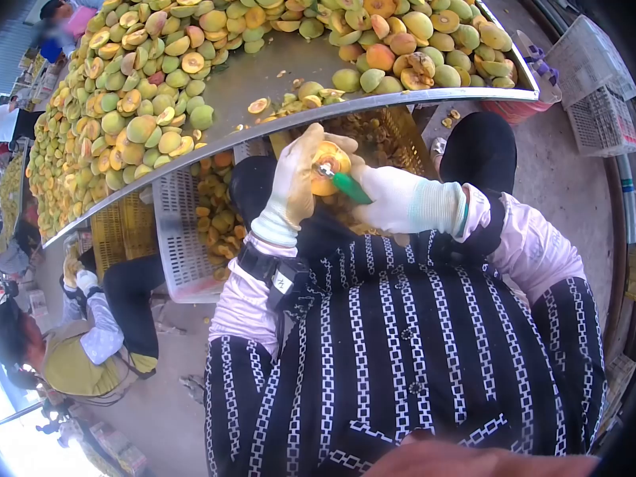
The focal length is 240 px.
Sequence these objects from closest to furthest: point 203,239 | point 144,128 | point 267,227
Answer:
point 267,227
point 144,128
point 203,239

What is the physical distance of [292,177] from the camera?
0.25m

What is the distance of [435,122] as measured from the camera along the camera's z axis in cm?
75.4

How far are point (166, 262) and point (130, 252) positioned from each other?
0.900ft

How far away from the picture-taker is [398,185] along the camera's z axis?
223 millimetres

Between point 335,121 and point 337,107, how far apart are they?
46.4 cm

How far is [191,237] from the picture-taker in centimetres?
82.5

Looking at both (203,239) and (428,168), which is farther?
(203,239)

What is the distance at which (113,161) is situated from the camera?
447 mm

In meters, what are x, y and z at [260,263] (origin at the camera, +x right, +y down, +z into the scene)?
(-0.067, 0.029, 0.278)

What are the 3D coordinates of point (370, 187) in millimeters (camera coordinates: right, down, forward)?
(54, -52, 244)

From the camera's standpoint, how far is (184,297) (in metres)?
0.68

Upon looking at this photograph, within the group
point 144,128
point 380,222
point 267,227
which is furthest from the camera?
point 144,128

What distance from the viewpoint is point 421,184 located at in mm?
221

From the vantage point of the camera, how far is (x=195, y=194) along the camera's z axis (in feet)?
2.86

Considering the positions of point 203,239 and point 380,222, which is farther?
point 203,239

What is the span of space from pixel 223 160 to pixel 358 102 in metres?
0.62

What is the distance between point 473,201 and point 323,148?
0.559ft

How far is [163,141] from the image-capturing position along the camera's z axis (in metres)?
0.45

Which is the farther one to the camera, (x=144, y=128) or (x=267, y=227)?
(x=144, y=128)

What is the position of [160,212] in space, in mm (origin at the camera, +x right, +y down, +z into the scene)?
(-514, -86, 677)

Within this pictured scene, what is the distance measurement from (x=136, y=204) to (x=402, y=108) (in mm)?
1086

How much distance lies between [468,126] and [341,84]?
252 millimetres
